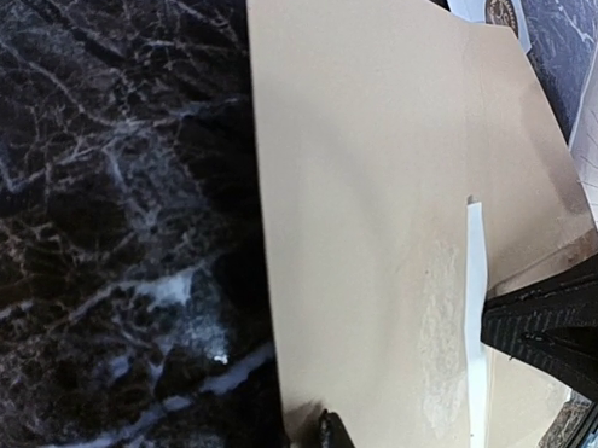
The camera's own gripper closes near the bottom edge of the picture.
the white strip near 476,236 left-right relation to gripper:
right
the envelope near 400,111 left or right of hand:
right
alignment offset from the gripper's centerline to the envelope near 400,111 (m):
right 0.026; up 0.067
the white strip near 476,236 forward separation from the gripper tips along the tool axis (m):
0.059
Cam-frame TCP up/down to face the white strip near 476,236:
up
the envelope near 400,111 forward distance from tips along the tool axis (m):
0.050
